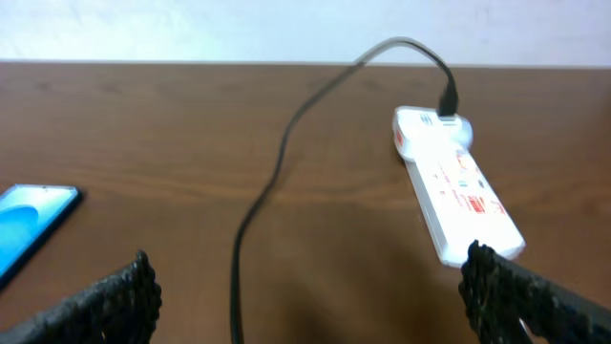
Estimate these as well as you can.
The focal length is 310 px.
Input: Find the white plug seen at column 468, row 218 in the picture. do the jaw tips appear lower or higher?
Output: Lower
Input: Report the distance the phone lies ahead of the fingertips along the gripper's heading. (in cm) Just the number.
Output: 17.9
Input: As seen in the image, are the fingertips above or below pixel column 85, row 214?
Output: Below
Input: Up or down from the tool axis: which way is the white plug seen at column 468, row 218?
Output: down
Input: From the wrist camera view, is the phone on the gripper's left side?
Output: Yes
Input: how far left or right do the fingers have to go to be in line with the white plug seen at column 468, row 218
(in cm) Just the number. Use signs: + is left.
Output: -13.5
